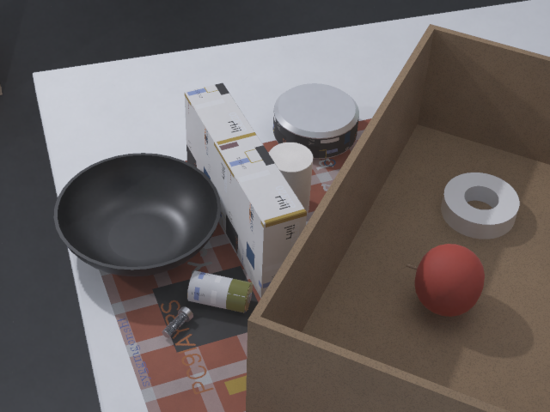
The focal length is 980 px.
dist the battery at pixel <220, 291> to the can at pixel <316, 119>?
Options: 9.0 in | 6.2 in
9.0 in
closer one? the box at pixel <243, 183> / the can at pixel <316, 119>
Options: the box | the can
the box
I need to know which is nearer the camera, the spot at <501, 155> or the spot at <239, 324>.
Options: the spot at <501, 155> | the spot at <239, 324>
the spot at <239, 324>
